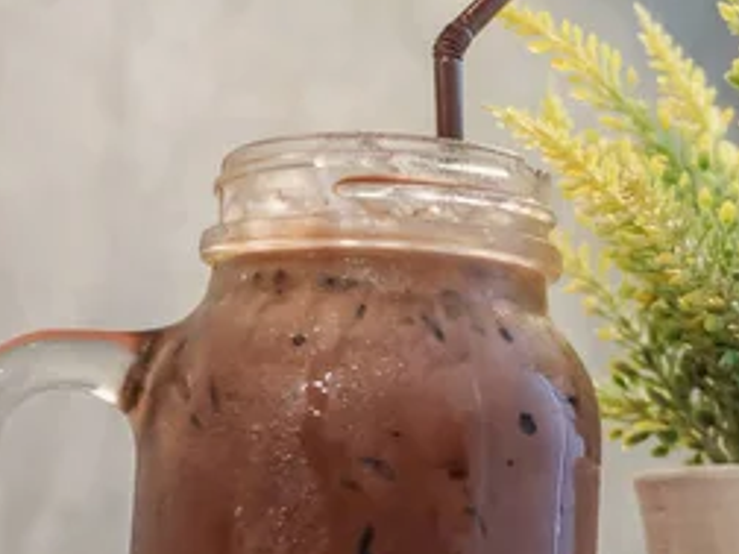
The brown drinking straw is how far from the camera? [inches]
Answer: 18.1 inches
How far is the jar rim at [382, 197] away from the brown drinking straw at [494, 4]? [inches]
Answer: 2.1 inches
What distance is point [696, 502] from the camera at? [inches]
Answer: 17.8 inches
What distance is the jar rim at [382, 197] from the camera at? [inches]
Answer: 16.6 inches
